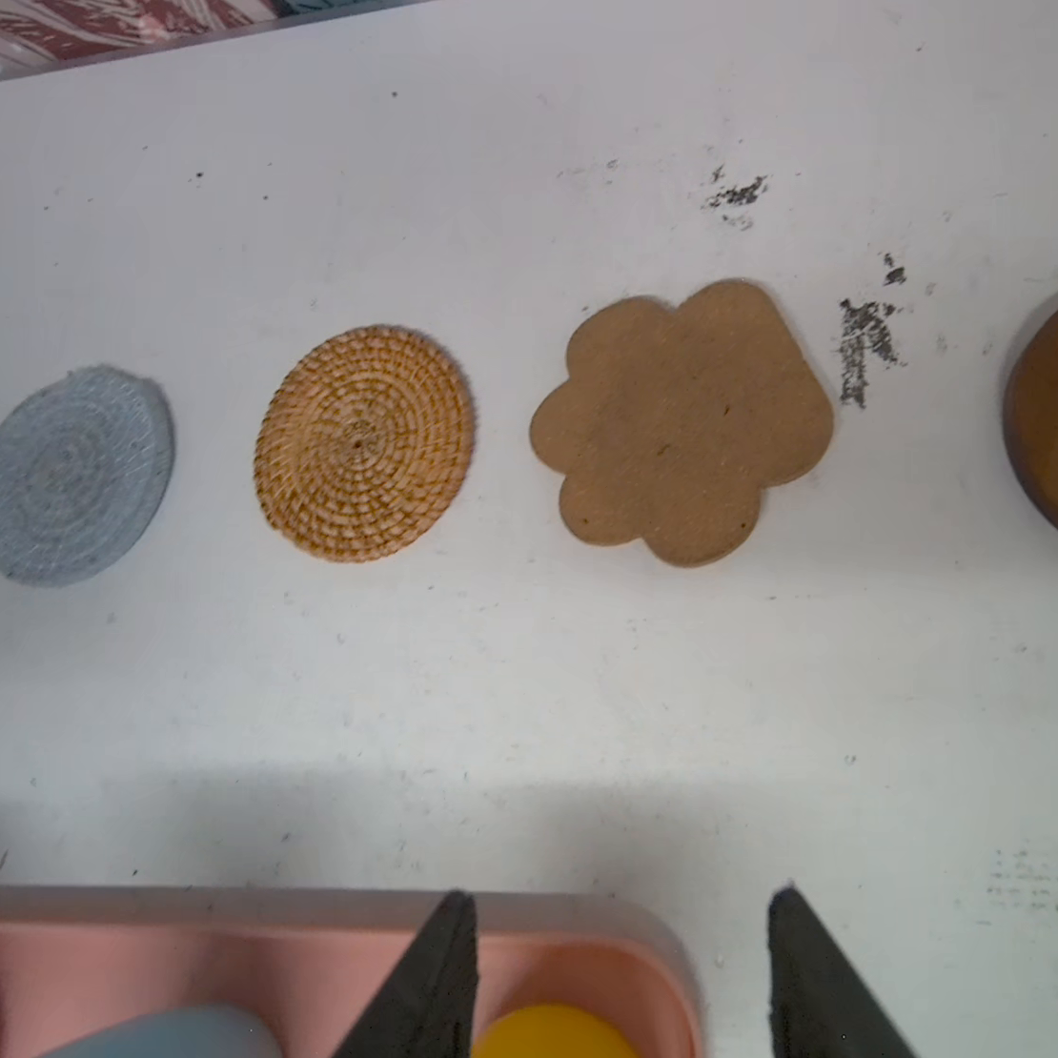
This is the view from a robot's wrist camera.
Width-wise, the flower-shaped cork coaster at [690, 411] comes in at 12 cm.
